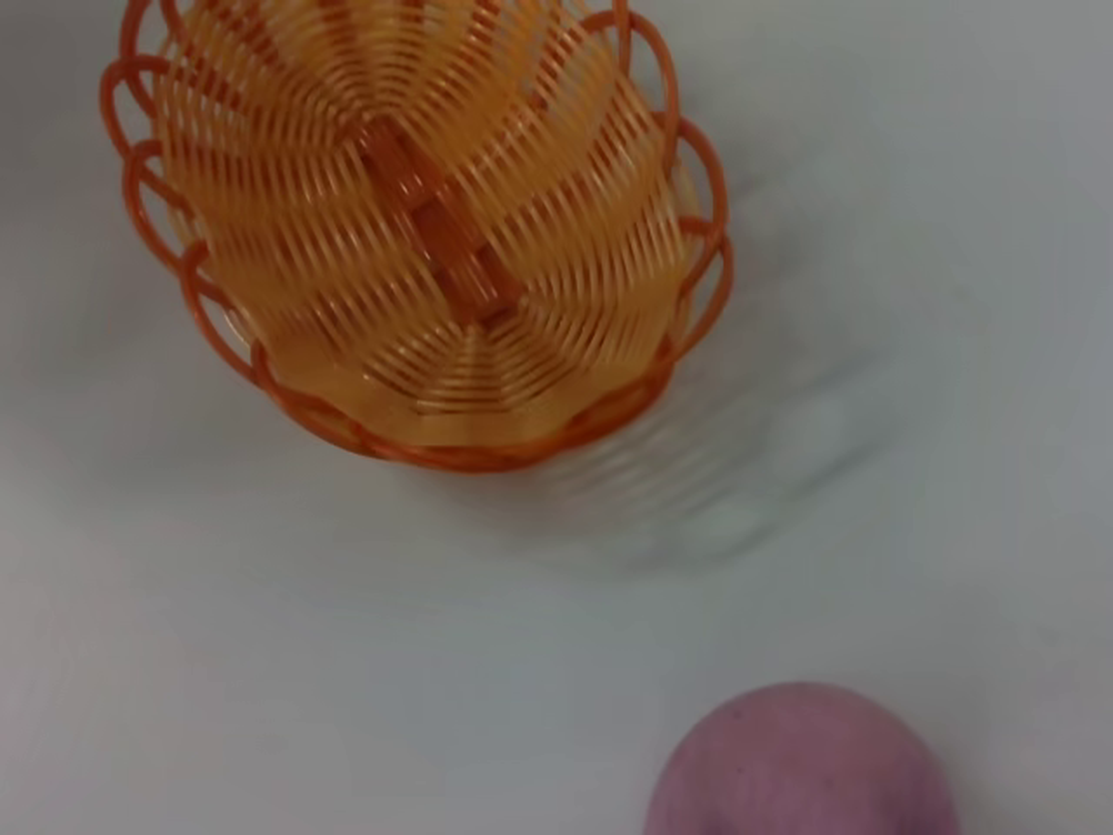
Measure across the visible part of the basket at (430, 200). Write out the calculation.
Actual size ≈ 12.7 cm
Edge pixels: (143, 236), (726, 236)
Apparent size = 726 - 143 = 583 px
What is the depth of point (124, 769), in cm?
22.7
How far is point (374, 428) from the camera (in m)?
0.23
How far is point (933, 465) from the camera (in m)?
0.24
